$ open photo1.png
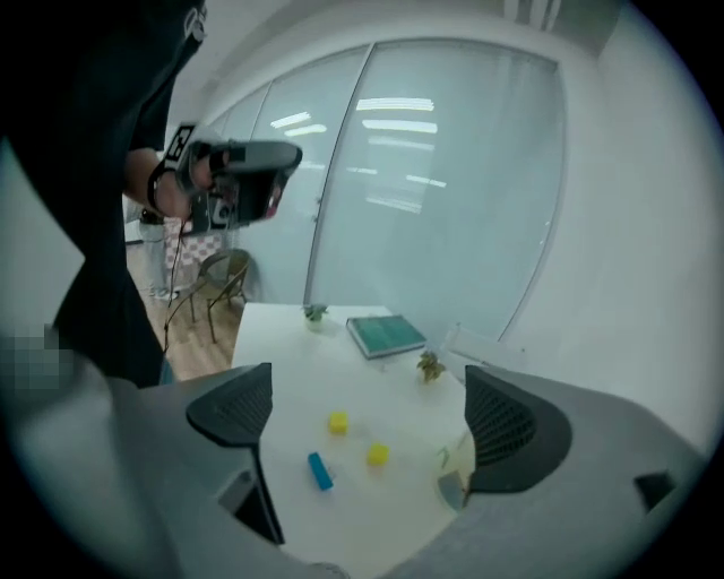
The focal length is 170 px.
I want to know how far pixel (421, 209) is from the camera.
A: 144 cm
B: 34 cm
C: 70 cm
C
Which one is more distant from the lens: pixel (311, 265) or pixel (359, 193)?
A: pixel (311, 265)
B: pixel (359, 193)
A
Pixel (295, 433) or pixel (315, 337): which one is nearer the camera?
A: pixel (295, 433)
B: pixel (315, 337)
A
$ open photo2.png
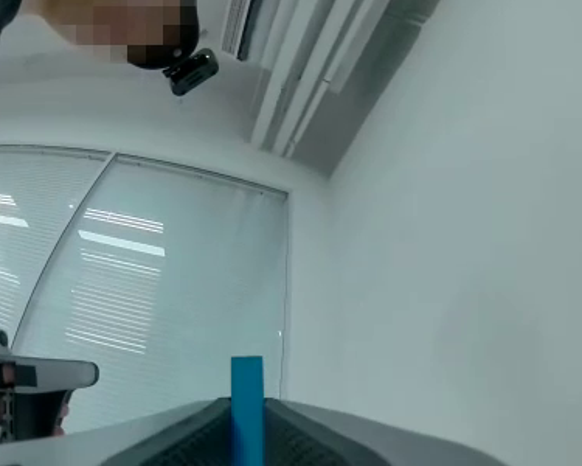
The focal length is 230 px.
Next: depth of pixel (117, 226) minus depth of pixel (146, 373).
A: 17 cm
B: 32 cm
B
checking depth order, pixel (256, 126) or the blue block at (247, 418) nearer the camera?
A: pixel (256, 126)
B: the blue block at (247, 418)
B
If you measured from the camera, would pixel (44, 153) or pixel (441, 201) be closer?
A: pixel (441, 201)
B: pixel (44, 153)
A
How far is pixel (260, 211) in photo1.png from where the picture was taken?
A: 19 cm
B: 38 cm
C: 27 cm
A
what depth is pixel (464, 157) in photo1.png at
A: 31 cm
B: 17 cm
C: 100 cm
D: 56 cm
D
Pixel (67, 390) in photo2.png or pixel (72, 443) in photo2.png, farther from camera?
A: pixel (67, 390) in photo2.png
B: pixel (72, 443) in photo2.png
A
